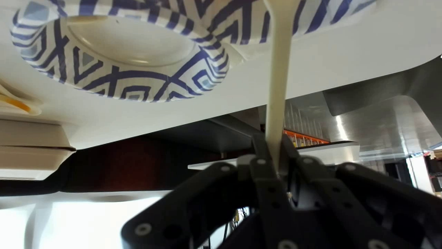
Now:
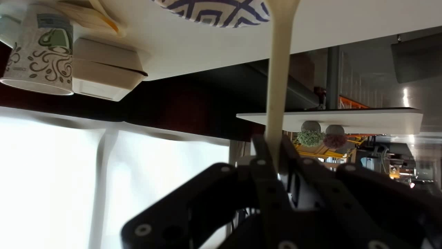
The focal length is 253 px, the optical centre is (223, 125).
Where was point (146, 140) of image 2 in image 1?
[88, 208]
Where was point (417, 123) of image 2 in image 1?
[356, 153]
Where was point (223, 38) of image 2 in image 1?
[159, 105]
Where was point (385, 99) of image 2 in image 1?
[323, 128]
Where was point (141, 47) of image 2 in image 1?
[65, 120]
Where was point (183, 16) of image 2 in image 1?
[105, 95]
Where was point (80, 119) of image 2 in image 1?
[2, 198]
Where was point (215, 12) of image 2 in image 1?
[142, 88]
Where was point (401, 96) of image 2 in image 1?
[335, 124]
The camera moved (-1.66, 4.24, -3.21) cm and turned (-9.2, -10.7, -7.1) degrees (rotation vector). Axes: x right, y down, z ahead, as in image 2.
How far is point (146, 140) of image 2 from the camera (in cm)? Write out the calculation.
In image 1: (88, 208)
Lens distortion: small
Without the rotation = (88, 208) rotated by (9.2, 10.7, 7.1) degrees = (141, 148)
Shift in y = 148 - 140 = 8 px, too small to triangulate
Depth ≈ 156.5 cm
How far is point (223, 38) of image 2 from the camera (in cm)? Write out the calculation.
In image 1: (159, 105)
Lens distortion: small
Without the rotation = (159, 105) rotated by (9.2, 10.7, 7.1) degrees = (212, 59)
Shift in y = 59 - 38 = 21 px
Pixels from centre = 59 - 125 = -66 px
Depth = (focal length × move down - pixels from centre × move ahead) / shift = (253 × 4.24 - (-66) × (-3.21)) / 21 = (1072.72 - 211.86) / 21 = 860.86 / 21 = 41.0 cm
